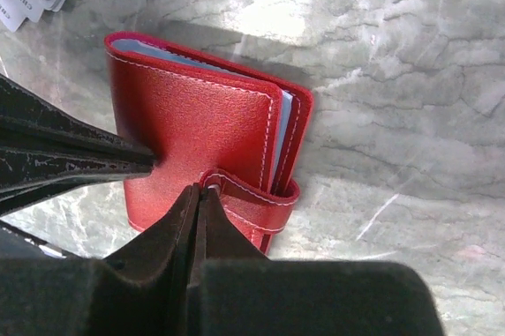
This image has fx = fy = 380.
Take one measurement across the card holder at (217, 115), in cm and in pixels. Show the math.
Real span ≈ 7.8 cm
Opposite edges: (116, 127), (296, 159)
Apparent span = √((296 − 116)² + (159 − 127)²) = 183 px
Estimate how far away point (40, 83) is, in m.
0.196
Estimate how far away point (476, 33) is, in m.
0.100
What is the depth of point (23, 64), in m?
0.193
